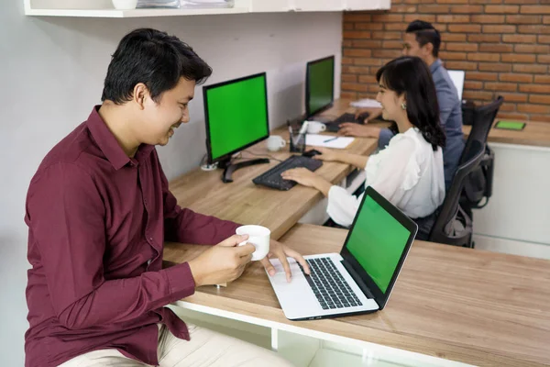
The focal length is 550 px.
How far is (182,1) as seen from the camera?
1863mm

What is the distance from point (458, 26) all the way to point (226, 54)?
2.16 m

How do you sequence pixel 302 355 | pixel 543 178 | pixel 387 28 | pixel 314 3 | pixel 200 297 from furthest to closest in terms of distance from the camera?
1. pixel 387 28
2. pixel 543 178
3. pixel 314 3
4. pixel 302 355
5. pixel 200 297

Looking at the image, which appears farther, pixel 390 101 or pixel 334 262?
pixel 390 101

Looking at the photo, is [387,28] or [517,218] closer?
[517,218]

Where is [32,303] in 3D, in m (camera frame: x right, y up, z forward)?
(-0.62, -0.31, 1.42)

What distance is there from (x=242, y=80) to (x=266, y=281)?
1262mm

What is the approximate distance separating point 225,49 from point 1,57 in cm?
137

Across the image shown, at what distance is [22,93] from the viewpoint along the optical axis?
1.69 m

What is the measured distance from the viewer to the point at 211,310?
1537mm

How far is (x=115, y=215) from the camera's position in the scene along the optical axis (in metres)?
1.39

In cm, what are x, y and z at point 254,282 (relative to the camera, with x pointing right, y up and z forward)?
(-6, -29, 161)

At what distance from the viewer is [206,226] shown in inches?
70.2

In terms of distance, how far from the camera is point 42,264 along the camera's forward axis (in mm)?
1374

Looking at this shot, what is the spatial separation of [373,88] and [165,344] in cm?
341

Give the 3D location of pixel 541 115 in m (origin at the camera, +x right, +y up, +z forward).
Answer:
(1.98, 0.51, 4.09)

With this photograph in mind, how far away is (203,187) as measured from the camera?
7.84 feet

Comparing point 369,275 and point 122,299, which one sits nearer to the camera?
point 122,299

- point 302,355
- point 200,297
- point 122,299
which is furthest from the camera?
point 302,355

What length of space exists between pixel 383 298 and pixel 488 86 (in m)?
3.23

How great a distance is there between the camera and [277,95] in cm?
348

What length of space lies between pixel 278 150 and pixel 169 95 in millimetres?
1653

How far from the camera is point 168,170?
2492 mm
